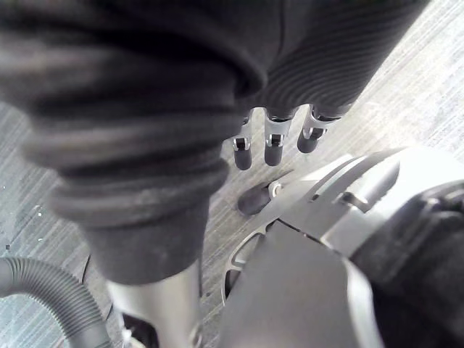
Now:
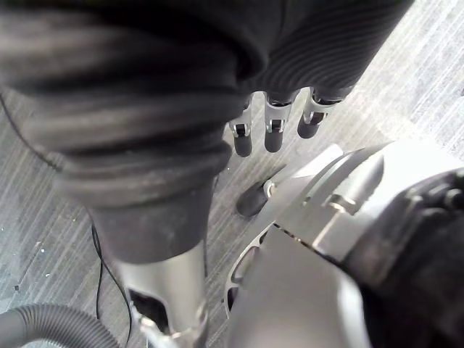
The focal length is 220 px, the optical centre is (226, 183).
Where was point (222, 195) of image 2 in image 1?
[225, 189]
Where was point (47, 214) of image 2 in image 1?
[50, 179]
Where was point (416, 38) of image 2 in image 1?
[443, 67]
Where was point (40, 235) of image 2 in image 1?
[40, 199]
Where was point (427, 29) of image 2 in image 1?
[455, 59]
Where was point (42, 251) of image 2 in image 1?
[39, 215]
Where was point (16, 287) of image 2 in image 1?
[7, 246]
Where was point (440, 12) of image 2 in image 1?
out of view
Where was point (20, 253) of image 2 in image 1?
[17, 213]
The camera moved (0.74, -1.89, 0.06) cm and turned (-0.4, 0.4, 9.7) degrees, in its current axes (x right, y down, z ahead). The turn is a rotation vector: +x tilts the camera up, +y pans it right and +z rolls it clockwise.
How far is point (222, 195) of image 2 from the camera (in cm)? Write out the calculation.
In image 1: (225, 189)
Lens distortion: small
Corrected for the turn = (225, 189) rotated by (0.4, -0.4, -9.7) degrees = (224, 188)
Disparity in y = 188 − 195 = -7 px, too small to triangulate
Depth by eye ≈ 61.3 cm
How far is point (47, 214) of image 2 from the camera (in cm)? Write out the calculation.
In image 1: (50, 179)
Lens distortion: small
Corrected for the turn = (50, 179) rotated by (0.4, -0.4, -9.7) degrees = (49, 207)
Disparity in y = 207 − 214 = -7 px, too small to triangulate
Depth by eye ≈ 67.7 cm
